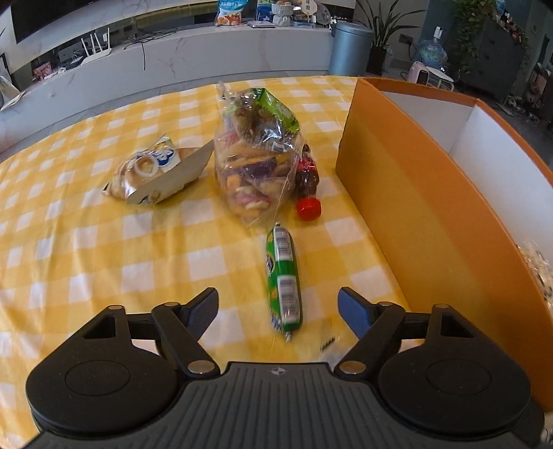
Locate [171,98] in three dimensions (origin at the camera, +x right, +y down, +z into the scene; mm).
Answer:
(-180, -221, 364)

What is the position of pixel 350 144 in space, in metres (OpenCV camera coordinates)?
(0.068, -0.081, 0.227)

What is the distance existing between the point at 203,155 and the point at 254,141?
0.07 metres

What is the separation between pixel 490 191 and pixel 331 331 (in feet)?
0.94

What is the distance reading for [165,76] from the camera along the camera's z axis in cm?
119.4

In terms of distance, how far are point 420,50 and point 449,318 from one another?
96.32 inches

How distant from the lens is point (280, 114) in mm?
171

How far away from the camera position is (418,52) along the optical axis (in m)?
1.59

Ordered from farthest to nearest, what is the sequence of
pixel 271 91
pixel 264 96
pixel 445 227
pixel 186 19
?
1. pixel 186 19
2. pixel 271 91
3. pixel 264 96
4. pixel 445 227

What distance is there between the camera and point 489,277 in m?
0.11

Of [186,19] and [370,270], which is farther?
[186,19]

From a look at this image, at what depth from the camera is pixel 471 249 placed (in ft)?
0.39

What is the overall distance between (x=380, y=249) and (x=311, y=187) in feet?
0.28

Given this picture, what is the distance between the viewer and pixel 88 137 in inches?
11.95

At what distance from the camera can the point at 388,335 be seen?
2.92 inches

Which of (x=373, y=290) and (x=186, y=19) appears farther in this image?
(x=186, y=19)

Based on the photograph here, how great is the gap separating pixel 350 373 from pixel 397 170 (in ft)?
0.52

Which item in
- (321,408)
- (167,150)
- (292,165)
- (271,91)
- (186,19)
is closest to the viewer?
(321,408)

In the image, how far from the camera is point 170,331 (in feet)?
0.25

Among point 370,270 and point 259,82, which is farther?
point 259,82

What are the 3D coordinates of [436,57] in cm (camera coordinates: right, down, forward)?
(132.1, -144.9, 147.7)

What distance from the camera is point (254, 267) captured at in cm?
20.4

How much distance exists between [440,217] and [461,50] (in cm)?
267.8
